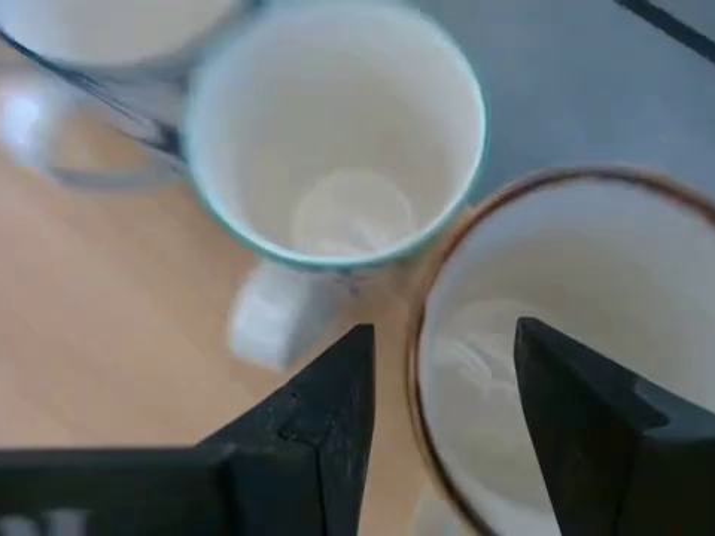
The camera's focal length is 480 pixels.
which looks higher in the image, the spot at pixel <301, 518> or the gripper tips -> The gripper tips are higher in the image.
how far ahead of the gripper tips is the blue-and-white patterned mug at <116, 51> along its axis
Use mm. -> Looks like 46 mm.
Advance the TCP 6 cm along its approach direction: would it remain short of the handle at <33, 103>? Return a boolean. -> false
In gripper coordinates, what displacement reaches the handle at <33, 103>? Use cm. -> Move the gripper 11 cm to the left, 5 cm up and 5 cm forward.
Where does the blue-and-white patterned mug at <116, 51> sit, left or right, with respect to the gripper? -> That's left.
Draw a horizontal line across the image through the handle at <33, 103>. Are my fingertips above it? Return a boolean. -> False.
